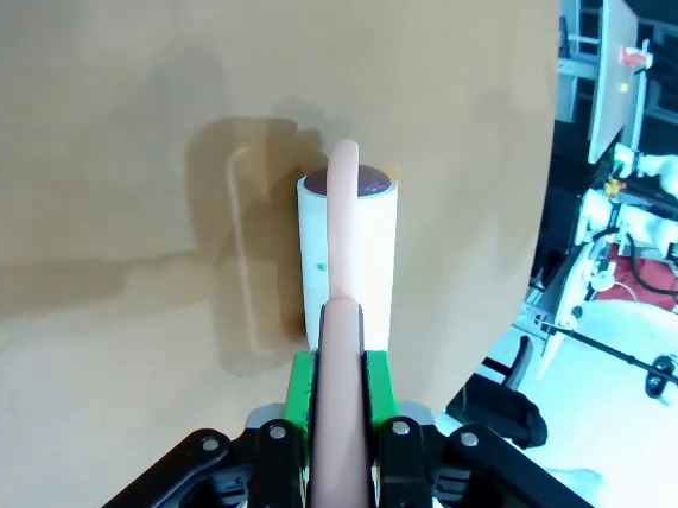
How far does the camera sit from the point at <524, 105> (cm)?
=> 40.2
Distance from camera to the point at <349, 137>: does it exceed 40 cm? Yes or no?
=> No
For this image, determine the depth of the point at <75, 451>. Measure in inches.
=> 5.7
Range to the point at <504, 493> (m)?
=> 0.080
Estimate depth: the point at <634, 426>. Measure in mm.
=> 2242
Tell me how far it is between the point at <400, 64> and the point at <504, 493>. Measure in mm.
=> 219
